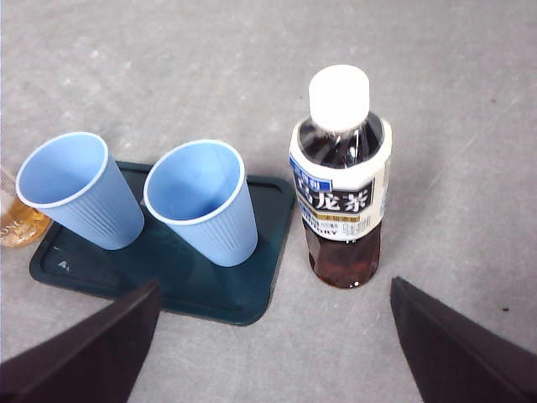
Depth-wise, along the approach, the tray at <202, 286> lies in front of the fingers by 0.209 metres.
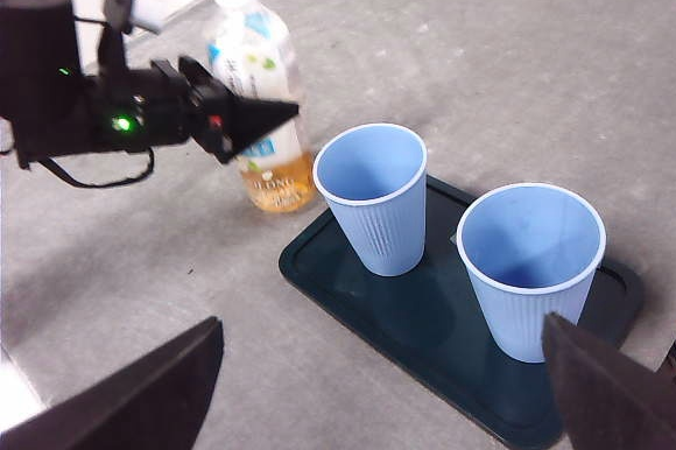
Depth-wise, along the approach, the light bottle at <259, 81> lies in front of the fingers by 0.314 metres.
